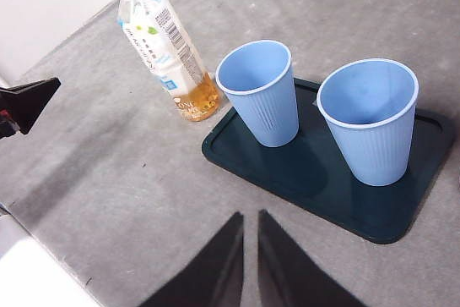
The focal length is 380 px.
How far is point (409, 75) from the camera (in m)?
0.32
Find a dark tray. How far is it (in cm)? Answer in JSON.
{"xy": [306, 172], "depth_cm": 42.1}
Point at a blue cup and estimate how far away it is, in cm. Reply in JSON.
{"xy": [254, 74], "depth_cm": 44.3}
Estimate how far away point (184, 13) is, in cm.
74.3
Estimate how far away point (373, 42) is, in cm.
52.3
